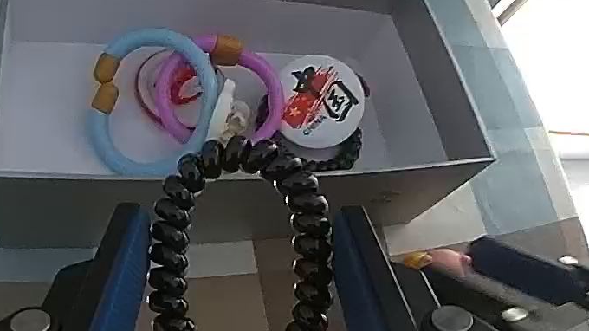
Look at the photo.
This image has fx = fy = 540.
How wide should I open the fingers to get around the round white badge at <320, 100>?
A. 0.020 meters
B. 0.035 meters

B

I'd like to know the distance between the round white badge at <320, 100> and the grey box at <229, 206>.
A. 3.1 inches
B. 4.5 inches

A

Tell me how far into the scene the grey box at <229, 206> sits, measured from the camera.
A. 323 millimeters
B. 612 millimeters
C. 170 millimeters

C

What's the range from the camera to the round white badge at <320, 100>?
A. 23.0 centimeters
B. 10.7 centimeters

A

